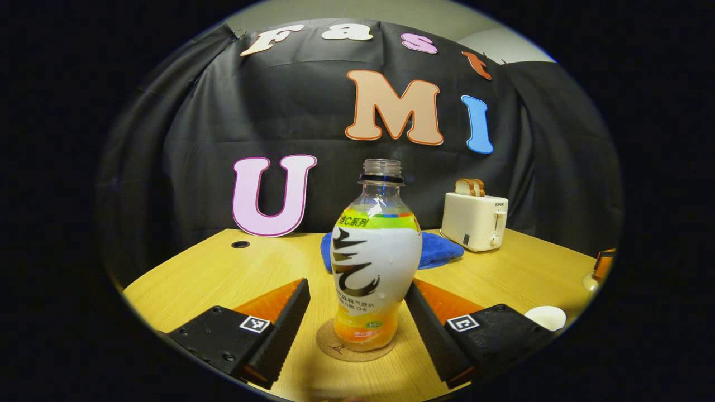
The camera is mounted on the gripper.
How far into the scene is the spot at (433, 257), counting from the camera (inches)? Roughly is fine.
Approximately 13 inches

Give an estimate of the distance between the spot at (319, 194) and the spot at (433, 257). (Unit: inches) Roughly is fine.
Approximately 15 inches

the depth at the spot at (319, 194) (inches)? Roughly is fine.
Approximately 21 inches

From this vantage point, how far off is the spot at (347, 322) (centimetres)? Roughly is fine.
Approximately 12 centimetres

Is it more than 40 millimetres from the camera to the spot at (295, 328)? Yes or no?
Yes

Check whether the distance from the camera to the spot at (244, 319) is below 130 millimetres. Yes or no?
Yes

